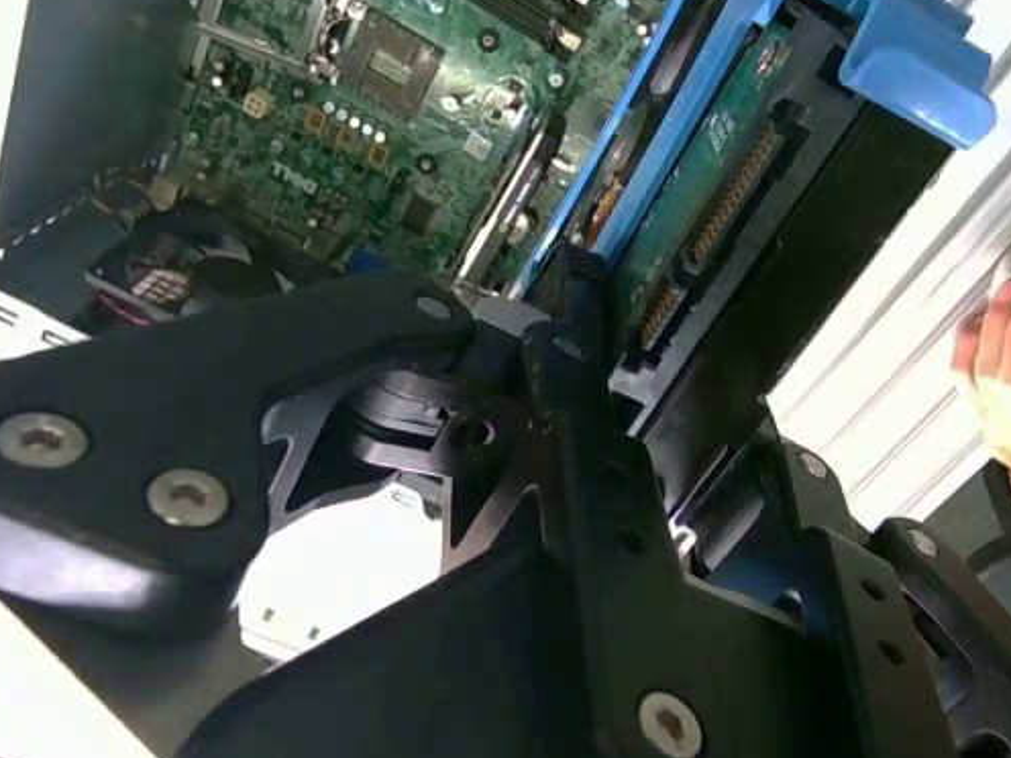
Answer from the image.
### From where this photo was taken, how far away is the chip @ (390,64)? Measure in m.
0.412 m.

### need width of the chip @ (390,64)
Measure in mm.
42 mm.

